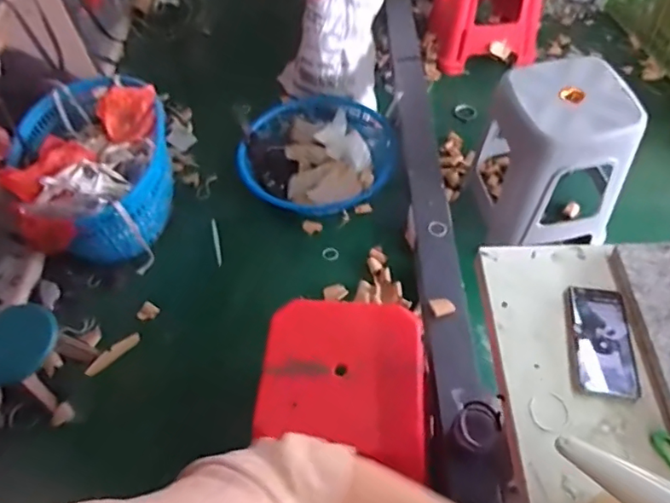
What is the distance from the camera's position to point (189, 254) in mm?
1692

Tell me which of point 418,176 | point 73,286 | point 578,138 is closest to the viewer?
point 578,138

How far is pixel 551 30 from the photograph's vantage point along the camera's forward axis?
2300 millimetres

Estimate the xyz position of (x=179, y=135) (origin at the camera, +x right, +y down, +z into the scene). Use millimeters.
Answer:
(-616, -458, 2120)

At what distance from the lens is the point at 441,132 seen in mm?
2098

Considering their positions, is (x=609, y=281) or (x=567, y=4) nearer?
(x=609, y=281)

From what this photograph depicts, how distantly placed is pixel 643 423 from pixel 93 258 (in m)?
1.536

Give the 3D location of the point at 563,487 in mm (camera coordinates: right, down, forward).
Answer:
(266, 274, 621)

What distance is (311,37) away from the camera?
1.886 meters

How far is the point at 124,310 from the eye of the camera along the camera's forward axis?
1.604 m

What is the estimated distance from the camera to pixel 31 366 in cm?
134.1

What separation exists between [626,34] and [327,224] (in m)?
1.568

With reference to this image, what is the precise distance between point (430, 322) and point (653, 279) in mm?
671

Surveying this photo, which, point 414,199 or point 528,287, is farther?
point 414,199

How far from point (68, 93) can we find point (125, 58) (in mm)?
654

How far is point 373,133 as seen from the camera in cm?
196.4

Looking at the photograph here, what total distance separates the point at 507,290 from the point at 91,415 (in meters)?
1.258

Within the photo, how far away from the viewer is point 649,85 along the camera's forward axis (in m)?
2.104

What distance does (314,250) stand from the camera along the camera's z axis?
171.8 centimetres

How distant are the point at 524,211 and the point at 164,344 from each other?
110.3 centimetres

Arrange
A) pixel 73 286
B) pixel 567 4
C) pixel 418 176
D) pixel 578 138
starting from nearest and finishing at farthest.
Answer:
pixel 578 138 → pixel 418 176 → pixel 73 286 → pixel 567 4

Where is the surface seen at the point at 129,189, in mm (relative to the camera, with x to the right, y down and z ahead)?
(-600, -181, 1566)

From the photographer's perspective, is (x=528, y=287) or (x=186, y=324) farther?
(x=186, y=324)
